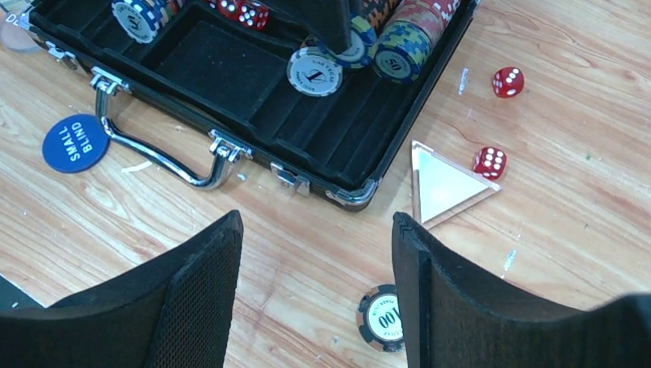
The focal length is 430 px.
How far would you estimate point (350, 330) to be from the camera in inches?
10.67

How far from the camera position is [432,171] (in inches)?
11.88

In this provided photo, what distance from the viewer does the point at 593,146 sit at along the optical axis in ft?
1.03

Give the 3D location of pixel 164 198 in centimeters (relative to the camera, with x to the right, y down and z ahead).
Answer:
(-11.2, 1.0, 30.5)

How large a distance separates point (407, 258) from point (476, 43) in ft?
0.96

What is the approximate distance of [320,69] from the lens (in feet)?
0.99

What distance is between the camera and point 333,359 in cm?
26.5

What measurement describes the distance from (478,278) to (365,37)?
0.19 m

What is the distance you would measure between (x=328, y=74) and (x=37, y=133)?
0.729 feet

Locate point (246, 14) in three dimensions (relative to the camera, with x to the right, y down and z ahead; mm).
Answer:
(-61, -132, 330)

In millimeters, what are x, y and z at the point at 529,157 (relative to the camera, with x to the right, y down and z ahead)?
(150, -19, 312)

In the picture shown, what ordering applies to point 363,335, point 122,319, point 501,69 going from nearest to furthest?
point 122,319 → point 363,335 → point 501,69

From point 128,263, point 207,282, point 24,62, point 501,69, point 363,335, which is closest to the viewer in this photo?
point 207,282

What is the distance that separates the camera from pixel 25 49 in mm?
350

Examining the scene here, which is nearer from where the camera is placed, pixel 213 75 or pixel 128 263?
pixel 128 263

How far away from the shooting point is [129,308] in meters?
0.07

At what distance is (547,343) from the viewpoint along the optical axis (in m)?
0.05

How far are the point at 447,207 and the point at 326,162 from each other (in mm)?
89

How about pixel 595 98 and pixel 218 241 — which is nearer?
pixel 218 241

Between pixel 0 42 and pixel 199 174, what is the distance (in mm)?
217

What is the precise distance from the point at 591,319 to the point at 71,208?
0.33 metres

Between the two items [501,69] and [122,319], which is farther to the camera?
[501,69]

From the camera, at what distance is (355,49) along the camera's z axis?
260mm
